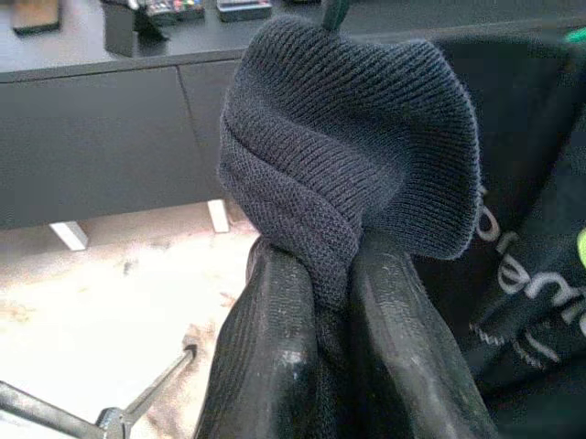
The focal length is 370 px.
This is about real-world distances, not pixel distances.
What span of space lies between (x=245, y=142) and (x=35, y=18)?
70.4 centimetres

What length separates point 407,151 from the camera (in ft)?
0.274

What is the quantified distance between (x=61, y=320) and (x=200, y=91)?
1.958 feet

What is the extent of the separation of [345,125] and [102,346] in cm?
84.6

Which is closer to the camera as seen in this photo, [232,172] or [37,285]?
[232,172]

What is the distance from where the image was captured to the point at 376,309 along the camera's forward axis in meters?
0.061

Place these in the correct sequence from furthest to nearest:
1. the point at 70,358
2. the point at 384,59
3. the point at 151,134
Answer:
1. the point at 70,358
2. the point at 151,134
3. the point at 384,59

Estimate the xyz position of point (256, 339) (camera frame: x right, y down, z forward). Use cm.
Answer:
(-0.6, 1.8, 5.6)

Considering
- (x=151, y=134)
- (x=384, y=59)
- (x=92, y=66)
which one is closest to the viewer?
(x=384, y=59)

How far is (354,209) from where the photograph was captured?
7.6 centimetres

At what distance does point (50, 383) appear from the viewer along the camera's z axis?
0.721m

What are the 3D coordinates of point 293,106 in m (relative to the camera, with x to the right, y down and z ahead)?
(0.000, -0.025, 0.080)

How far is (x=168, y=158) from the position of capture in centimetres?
66.6

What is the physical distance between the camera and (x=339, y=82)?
0.075 meters

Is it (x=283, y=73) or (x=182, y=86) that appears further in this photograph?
(x=182, y=86)

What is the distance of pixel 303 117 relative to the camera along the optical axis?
81mm

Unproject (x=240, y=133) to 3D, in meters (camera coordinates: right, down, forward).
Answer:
(-0.012, -0.019, 0.082)

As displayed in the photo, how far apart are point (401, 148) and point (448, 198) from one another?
0.016 m

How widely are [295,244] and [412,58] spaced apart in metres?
0.042

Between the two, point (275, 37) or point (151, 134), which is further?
point (151, 134)

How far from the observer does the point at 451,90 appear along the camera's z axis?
0.232 ft

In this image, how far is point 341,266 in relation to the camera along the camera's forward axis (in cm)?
7.0

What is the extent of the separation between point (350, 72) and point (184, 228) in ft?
2.994
